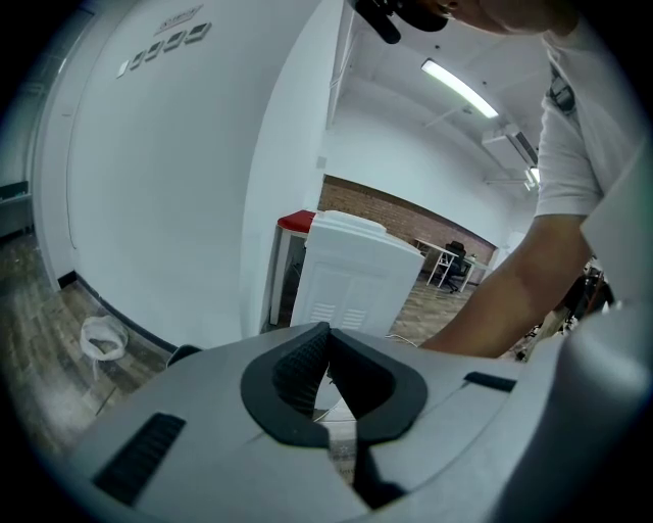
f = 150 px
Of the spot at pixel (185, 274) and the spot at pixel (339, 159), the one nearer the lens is the spot at pixel (185, 274).
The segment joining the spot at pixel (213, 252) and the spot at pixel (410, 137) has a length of 133.3 inches.
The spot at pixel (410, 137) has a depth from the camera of 86.7 inches.
